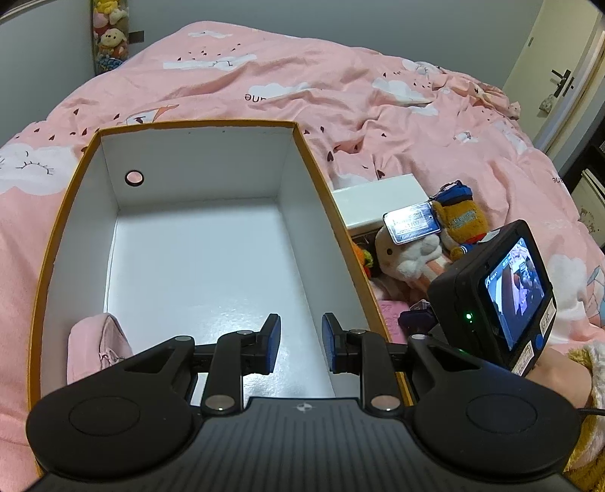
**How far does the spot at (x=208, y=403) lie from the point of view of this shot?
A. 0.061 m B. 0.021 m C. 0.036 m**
A

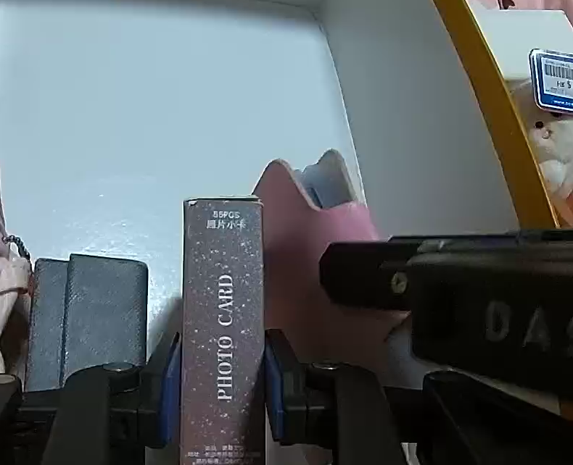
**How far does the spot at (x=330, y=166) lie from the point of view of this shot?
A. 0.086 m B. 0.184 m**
B

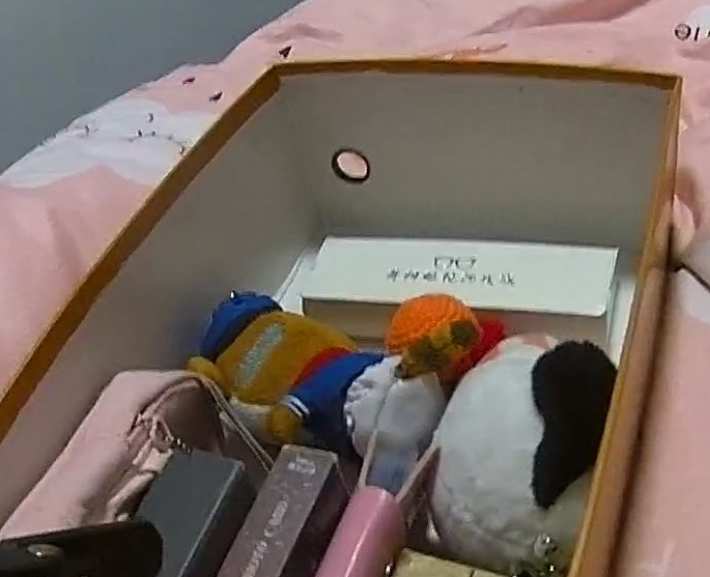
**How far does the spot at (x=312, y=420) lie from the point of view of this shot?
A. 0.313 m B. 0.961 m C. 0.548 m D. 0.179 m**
A

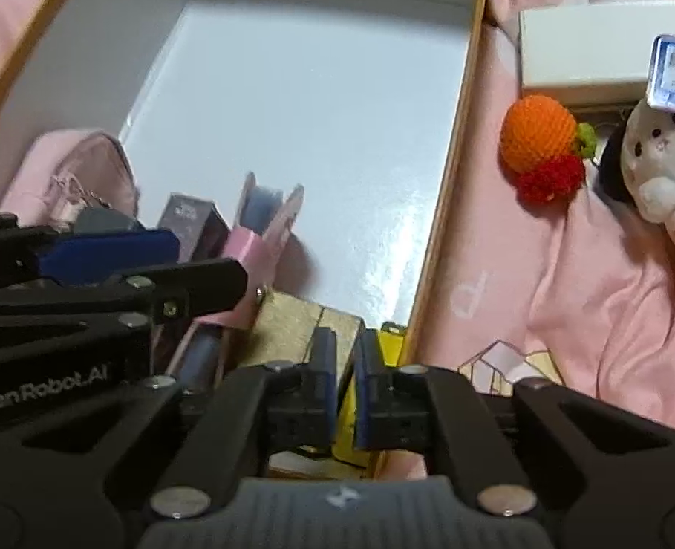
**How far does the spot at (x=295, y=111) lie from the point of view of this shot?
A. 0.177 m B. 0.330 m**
B

